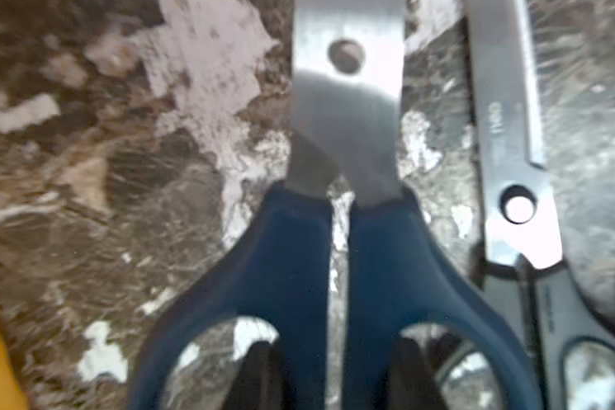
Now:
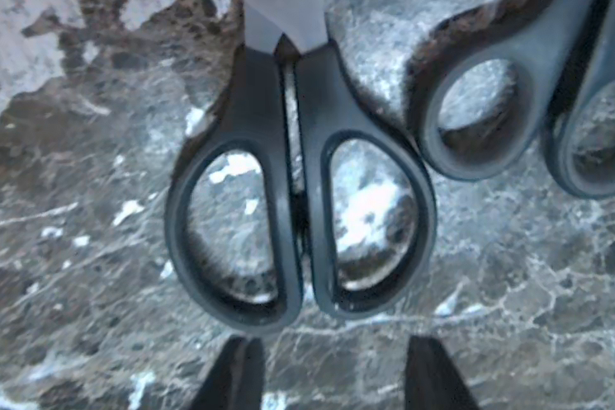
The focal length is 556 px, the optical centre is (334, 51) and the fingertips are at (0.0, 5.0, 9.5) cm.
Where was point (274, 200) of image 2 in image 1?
[517, 400]
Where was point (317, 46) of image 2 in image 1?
[552, 264]
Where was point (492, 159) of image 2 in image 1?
out of view
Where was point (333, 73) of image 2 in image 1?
[566, 285]
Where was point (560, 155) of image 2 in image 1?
out of view
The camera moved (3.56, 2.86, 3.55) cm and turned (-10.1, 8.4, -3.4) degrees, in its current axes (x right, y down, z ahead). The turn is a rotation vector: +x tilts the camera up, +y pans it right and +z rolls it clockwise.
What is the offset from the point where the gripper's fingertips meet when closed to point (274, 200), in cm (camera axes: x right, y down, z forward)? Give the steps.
In image 1: (517, 400)
Lens distortion: small
Corrected for the turn = (517, 400) rotated by (10.1, -8.4, 3.4) degrees = (403, 274)
Disparity in x = 403 − 274 = 129 px
Pixels from centre = 403 − 334 = 69 px
Depth = (focal length × move right − pixels from centre × move ahead) ÷ disparity = (556 × 3.56 − 69 × 3.55) ÷ 129 = (1979.36 − 244.95) ÷ 129 = 1734.41 ÷ 129 = 13.4 cm
Right of the camera ≈ -1.5 cm
Down from the camera ≈ 3.4 cm
From the fingertips = (right, down, depth) − fingertips = (-1.5, 3.4, 13.4) − (0.0, 5.0, 9.5) = (-1.5, -1.6, 3.9) cm
Would closing now pinch that exact spot? no
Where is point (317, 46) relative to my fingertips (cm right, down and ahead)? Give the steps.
In image 1: (552, 264)
Lens distortion: small
Corrected for the turn = (552, 264) rotated by (10.1, -8.4, 3.4) degrees = (445, 160)
Disparity in x = 445 − 317 = 128 px
Pixels from centre = 445 − 334 = 111 px
Depth = (focal length × move right − pixels from centre × move ahead) ÷ disparity = (556 × 3.56 − 111 × 3.55) ÷ 128 = (1979.36 − 394.05) ÷ 128 = 1585.31 ÷ 128 = 12.4 cm
Right of the camera = (x − centre x) × depth ÷ focal length = (317 − 334) × 12.4 ÷ 556 = -0.4 cm
Down from the camera = (y − centre y) × depth ÷ focal length = (46 − 51) × 12.4 ÷ 556 = -0.1 cm
From the fingertips = (right, down, depth) − fingertips = (-0.4, -0.1, 12.4) − (0.0, 5.0, 9.5) = (-0.4, -5.1, 2.9) cm
Would closing now pinch that exact spot? no
